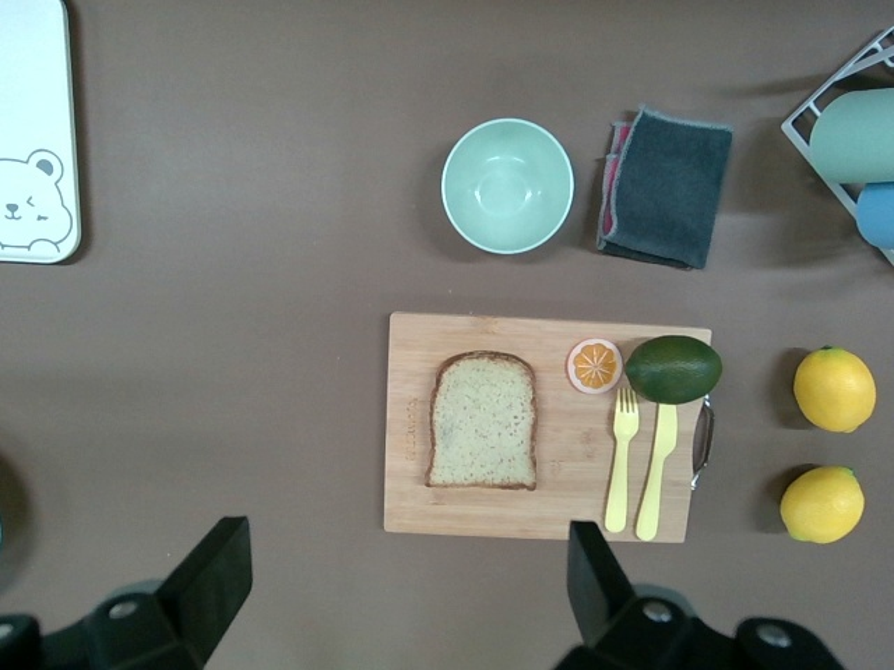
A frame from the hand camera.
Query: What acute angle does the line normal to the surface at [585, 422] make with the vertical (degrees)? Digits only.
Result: 2
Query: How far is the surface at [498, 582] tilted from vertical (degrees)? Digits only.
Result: 90
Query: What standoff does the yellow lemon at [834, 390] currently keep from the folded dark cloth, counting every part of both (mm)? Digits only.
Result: 139
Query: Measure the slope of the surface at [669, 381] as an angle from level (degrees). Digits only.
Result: 20
